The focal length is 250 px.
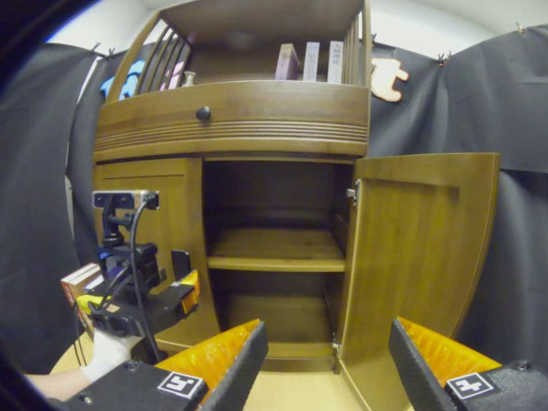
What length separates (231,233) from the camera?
0.66m

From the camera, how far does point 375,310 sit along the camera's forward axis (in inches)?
12.08

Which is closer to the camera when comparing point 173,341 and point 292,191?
point 173,341

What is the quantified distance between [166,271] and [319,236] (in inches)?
15.44

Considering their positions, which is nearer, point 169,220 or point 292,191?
point 169,220

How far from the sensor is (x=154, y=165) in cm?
42.6

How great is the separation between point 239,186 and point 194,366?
700 mm

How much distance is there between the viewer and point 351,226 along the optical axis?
1.354 ft

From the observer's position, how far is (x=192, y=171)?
0.42 metres

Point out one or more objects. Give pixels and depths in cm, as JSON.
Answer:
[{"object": "round knob", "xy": [204, 113], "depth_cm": 39.1}, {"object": "bare shelf", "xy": [277, 250], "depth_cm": 53.1}]

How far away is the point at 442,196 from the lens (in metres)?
0.18

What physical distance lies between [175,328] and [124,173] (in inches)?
15.93

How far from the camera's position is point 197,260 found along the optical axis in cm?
45.0

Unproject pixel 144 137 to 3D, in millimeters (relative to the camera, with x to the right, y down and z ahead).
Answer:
(-264, -154, 419)

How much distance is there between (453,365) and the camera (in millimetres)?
62

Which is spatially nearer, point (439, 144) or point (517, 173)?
point (517, 173)

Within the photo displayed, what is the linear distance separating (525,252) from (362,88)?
72.5 centimetres

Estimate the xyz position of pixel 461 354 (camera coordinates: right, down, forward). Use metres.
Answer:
(0.083, 0.078, 0.067)
